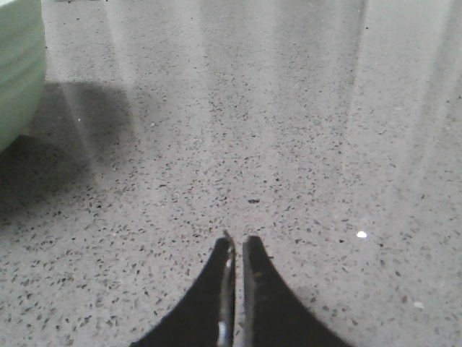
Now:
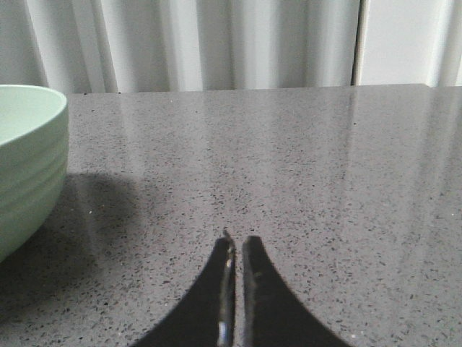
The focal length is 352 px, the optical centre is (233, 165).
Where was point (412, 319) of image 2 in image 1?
[423, 217]
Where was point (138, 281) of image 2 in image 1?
[132, 185]
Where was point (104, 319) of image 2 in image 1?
[98, 221]
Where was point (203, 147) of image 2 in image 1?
[199, 54]
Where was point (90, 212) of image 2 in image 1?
[79, 119]
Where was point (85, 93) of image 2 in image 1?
[69, 2]
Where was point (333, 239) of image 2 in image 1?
[340, 143]
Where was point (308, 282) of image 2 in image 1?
[312, 184]
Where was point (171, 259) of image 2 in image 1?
[167, 165]
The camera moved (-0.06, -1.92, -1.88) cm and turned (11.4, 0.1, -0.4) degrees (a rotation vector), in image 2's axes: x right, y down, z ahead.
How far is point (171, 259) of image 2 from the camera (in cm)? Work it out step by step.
Same point in image 1: (167, 165)
Lens distortion: small
With the camera's turn undone = (167, 165) rotated by (-11.4, -0.1, 0.4) degrees = (165, 236)
Disparity in y = 236 - 259 = -23 px
Pixels from centre = 236 - 165 = 71 px
Depth = (focal length × move down - pixels from centre × move ahead) / disparity = (352 × (-1.92) - 71 × (-1.88)) / (-23) = (-675.84 - (-133.48)) / (-23) = -542.36 / (-23) = 23.6 cm
